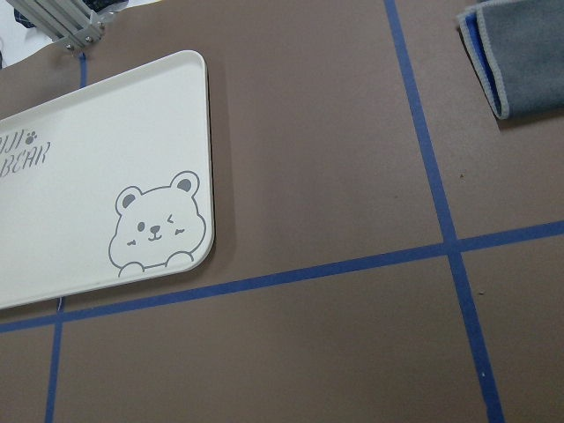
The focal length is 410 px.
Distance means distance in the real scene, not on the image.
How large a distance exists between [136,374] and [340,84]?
338mm

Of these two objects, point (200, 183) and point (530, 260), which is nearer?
point (530, 260)

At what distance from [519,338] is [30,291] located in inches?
18.66

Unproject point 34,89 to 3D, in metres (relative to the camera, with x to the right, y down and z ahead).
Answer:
(-0.352, -0.171, 0.575)

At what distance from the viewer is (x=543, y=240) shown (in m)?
0.297

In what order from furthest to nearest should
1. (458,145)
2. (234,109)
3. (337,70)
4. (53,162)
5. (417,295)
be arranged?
1. (53,162)
2. (234,109)
3. (337,70)
4. (458,145)
5. (417,295)

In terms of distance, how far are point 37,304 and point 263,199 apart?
0.278 meters

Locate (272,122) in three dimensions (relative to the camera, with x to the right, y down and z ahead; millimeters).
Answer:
(-11, -90, 416)

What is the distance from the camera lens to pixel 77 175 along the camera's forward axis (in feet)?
1.596

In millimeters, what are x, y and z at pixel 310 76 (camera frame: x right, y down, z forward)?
(28, -138, 418)

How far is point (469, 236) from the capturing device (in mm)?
316

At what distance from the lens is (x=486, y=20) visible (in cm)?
35.3

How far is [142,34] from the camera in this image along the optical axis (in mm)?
533

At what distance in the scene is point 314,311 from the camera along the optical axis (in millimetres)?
338

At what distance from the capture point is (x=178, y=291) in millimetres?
388

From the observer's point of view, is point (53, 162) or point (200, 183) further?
point (53, 162)

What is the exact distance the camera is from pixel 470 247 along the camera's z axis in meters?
0.313

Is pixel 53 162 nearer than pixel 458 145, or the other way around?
pixel 458 145

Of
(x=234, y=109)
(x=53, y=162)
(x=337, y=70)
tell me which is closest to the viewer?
(x=337, y=70)

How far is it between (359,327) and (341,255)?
60 mm

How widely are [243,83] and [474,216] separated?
0.894 feet

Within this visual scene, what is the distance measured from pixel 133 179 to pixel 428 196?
310 millimetres

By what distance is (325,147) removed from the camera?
385 millimetres
